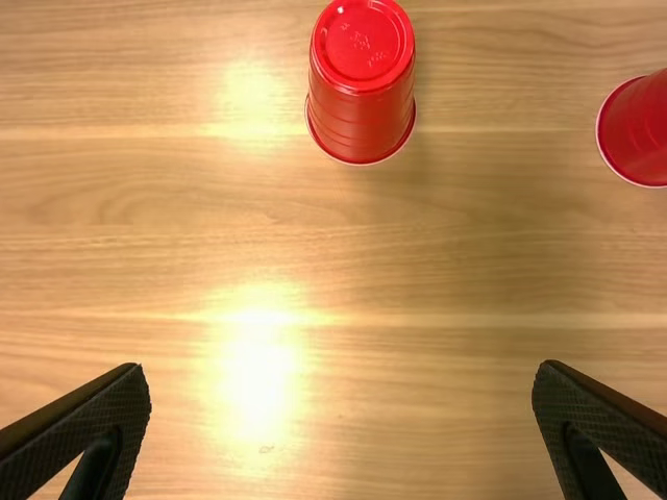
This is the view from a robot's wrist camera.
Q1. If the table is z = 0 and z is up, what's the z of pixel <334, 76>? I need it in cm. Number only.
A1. 10.8

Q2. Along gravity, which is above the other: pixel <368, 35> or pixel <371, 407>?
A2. pixel <368, 35>

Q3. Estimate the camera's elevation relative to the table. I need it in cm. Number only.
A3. 34.8

